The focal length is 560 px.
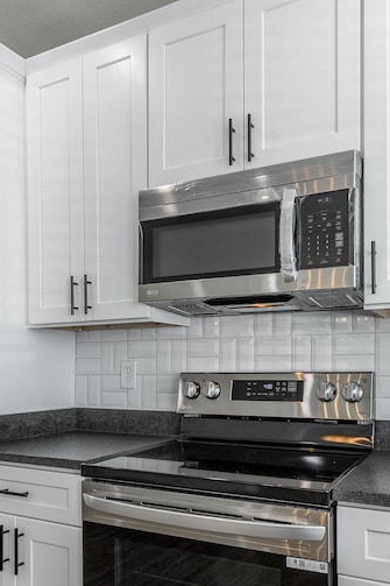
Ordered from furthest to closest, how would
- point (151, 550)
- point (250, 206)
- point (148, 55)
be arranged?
point (148, 55) → point (250, 206) → point (151, 550)

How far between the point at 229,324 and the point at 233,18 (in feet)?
3.52

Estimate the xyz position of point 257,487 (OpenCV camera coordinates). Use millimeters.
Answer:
(161, 500, 1387)

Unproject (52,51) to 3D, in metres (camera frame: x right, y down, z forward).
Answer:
(-0.58, -0.97, 2.46)

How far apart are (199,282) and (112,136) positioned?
2.45 feet

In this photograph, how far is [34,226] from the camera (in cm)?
246

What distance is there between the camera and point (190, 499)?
148 cm

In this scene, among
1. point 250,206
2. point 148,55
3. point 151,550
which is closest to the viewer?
point 151,550

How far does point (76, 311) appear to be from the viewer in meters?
2.29

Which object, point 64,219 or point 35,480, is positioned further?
point 64,219

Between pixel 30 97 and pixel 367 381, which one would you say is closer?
pixel 367 381

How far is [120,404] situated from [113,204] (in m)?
0.89

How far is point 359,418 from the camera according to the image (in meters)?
1.87

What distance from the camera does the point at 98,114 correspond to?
2.32 metres

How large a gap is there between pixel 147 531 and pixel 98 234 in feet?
3.87

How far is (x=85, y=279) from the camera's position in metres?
2.27

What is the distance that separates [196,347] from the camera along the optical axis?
233cm

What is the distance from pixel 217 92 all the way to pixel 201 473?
128 centimetres

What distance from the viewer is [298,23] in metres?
1.89

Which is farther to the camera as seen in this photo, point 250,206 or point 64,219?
point 64,219

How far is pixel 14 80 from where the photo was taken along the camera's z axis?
252cm

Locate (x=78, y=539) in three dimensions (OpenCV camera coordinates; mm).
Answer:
(-380, 808, 1769)

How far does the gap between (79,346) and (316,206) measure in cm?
142
